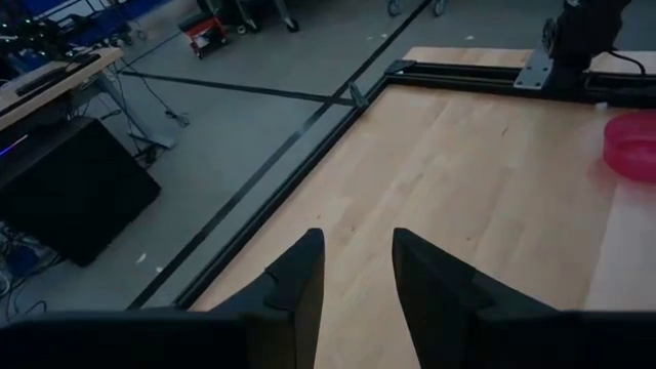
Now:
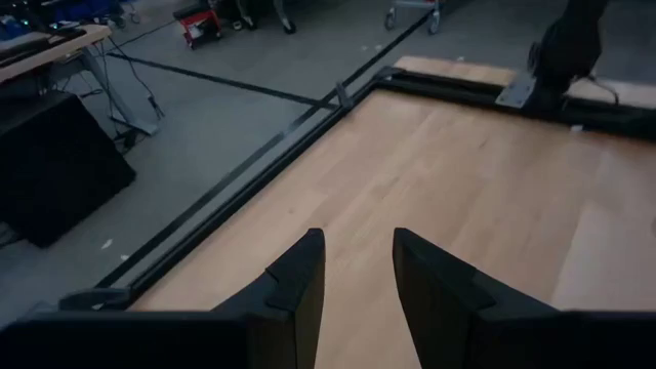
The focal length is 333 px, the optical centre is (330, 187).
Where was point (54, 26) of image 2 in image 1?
[70, 53]
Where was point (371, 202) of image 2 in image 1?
[397, 202]
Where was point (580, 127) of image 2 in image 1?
[605, 104]
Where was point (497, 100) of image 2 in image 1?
[515, 84]
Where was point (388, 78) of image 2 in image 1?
[400, 72]
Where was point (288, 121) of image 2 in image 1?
[301, 120]
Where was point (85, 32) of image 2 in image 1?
[99, 56]
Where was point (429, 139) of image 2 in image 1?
[449, 132]
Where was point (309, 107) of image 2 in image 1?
[320, 104]
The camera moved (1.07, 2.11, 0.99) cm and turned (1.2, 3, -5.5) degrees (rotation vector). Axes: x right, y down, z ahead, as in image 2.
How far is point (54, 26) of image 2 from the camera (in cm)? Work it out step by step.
In image 1: (70, 53)
Lens distortion: small
Corrected for the turn = (70, 53) rotated by (-1.2, -3, 5.5) degrees = (58, 30)
Disparity in x = 58 − 54 = 4 px, too small to triangulate
Depth ≈ 215.8 cm
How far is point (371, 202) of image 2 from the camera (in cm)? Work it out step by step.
In image 1: (397, 202)
Lens distortion: small
Corrected for the turn = (397, 202) rotated by (-1.2, -3, 5.5) degrees = (377, 214)
Disparity in y = 214 − 202 = 12 px
Pixels from centre = 214 − 187 = 27 px
Depth = (focal length × move down − pixels from centre × move ahead) / disparity = (333 × 2.11 − 27 × 0.99) / 12 = (702.63 − 26.73) / 12 = 675.9 / 12 = 56.3 cm
